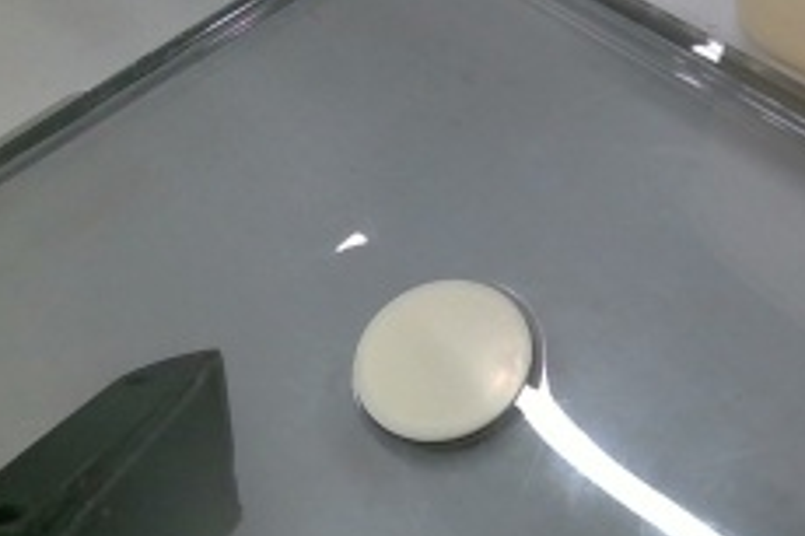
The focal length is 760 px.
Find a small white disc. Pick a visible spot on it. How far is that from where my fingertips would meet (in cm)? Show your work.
Where the fingertips would meet: at (563, 375), depth ≈ 11.2 cm
Small white disc: at (446, 355), depth ≈ 14.7 cm
Ahead = object depth - fingertip depth = 14.7 - 11.2 = 3.5 cm
Right of the fingertips ≈ -2.0 cm
Down from the fingertips ≈ -0.2 cm
Straight-line distance = sqrt(ahead^2 + right^2 + down^2) = sqrt(3.5^2 + (-2.0)^2 + (-0.2)^2) = 4.0 cm
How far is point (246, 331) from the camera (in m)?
0.168
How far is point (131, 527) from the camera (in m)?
0.068
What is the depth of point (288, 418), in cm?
15.4
